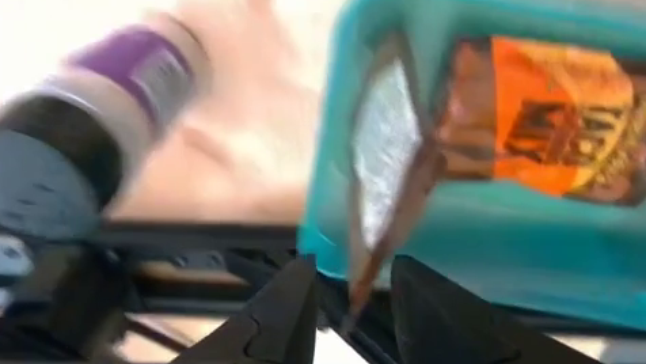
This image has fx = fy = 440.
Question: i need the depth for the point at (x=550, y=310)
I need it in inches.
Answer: 8.8 inches or so.

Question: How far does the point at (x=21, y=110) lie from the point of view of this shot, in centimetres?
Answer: Somewhere near 13.0 centimetres.

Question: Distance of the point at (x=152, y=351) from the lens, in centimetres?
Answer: 38.2 centimetres from the camera.

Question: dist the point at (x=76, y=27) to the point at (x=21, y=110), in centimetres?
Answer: Around 11.1 centimetres, point to point.

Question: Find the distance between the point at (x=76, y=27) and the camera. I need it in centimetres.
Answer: Looks like 22.0 centimetres.

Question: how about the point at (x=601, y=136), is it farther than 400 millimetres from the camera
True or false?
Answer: false

